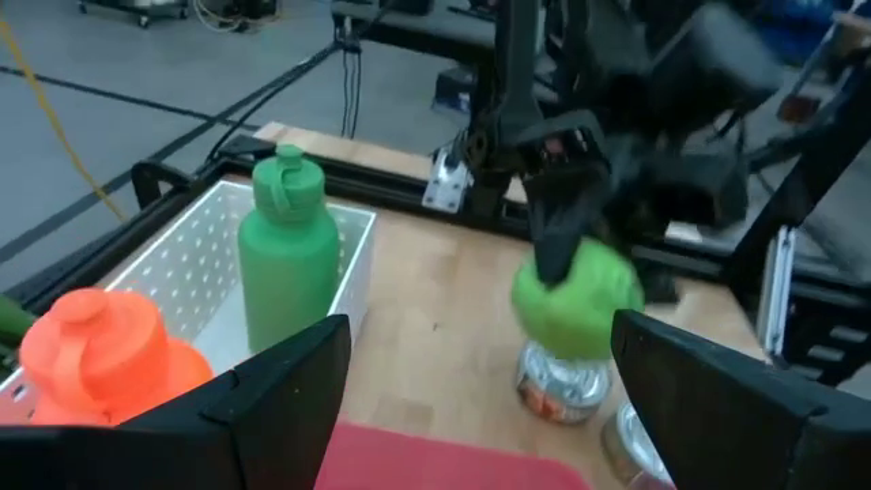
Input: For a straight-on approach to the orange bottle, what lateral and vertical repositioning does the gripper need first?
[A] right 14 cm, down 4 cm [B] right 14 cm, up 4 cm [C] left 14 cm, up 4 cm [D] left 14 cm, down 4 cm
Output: D
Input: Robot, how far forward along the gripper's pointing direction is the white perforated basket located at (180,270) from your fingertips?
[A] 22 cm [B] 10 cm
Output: A
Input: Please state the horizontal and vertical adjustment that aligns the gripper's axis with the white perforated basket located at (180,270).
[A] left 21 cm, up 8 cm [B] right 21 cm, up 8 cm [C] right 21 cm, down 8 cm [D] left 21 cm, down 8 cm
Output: D
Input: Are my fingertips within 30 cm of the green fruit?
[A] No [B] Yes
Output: B
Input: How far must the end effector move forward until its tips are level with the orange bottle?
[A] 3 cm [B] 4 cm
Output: B
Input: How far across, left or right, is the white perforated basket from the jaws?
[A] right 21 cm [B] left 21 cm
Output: B
